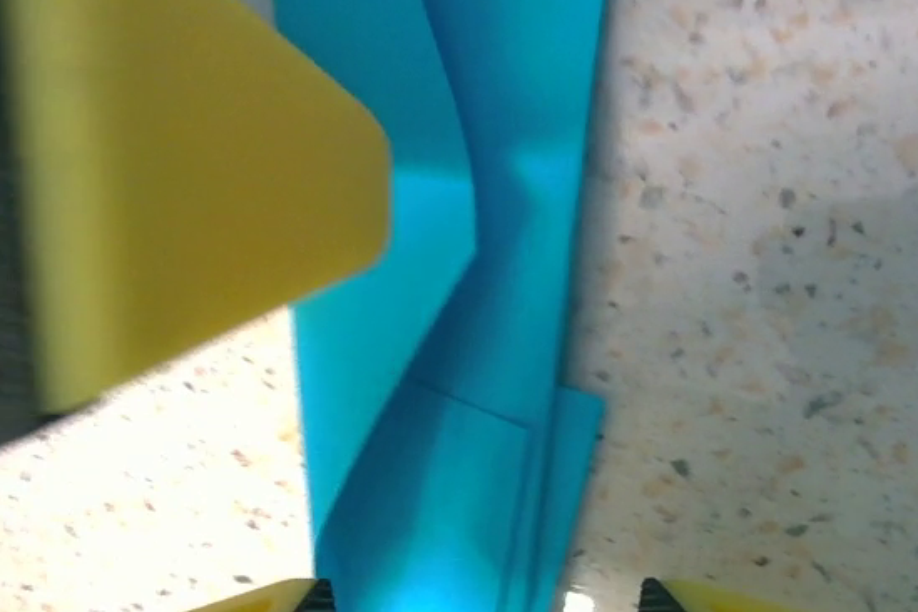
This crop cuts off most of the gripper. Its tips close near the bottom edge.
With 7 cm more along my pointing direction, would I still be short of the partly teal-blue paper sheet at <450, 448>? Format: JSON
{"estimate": false}

